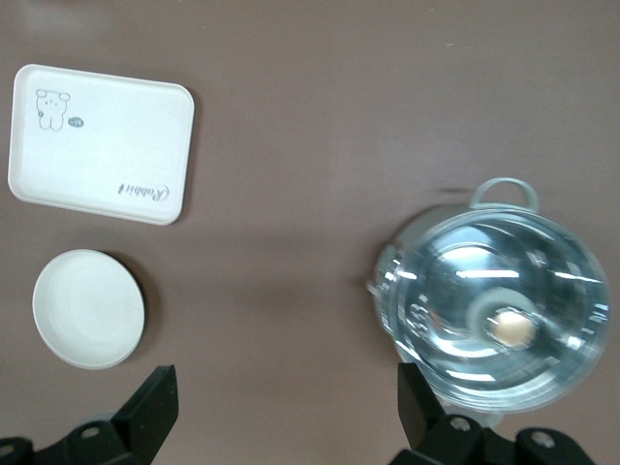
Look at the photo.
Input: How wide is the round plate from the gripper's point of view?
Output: around 7.5 inches
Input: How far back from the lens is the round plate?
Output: around 24.6 inches
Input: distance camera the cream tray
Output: around 23.2 inches
